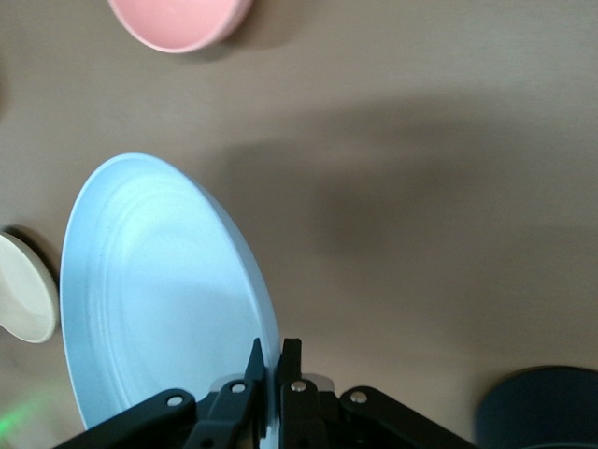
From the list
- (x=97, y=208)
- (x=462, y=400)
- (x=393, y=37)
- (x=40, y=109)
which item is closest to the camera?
(x=97, y=208)

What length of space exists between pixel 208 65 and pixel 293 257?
20.6 cm

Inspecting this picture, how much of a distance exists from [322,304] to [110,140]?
1.026 ft

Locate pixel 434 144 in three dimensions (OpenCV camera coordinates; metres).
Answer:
(0.107, -0.065, 0.289)

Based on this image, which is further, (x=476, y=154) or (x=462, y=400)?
(x=462, y=400)

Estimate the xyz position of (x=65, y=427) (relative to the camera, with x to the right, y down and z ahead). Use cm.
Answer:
(-47.9, 41.1, 72.9)

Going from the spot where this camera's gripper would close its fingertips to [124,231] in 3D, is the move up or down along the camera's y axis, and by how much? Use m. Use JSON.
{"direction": "up", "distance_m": 0.057}

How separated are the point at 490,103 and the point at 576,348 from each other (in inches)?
8.37

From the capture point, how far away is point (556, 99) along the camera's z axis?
24.8 centimetres

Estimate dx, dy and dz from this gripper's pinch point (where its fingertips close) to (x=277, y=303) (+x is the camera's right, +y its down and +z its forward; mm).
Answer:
(-15, 27, 240)

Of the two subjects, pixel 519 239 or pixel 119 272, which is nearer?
pixel 119 272

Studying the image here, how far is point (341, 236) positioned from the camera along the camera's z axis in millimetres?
348

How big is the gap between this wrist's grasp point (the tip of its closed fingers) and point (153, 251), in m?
0.094

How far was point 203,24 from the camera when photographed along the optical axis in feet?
1.039

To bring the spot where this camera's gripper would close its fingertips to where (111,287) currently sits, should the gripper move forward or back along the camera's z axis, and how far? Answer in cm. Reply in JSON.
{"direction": "forward", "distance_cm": 6.0}

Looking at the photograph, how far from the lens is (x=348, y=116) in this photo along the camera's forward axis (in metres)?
0.308

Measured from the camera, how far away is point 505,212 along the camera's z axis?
28.5 cm

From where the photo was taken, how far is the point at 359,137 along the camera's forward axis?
310mm

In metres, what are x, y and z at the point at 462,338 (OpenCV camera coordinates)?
(0.148, 0.103, 0.332)

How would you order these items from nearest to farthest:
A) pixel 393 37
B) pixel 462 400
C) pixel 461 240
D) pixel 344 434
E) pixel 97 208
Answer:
pixel 344 434 < pixel 97 208 < pixel 393 37 < pixel 461 240 < pixel 462 400

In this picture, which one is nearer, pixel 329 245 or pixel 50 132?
pixel 329 245

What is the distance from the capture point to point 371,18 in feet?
0.907

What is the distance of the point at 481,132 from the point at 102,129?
406 mm

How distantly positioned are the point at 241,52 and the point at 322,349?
1.026 ft

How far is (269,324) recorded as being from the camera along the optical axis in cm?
13.3

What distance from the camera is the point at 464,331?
0.329 m

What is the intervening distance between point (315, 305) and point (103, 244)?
22.9 centimetres
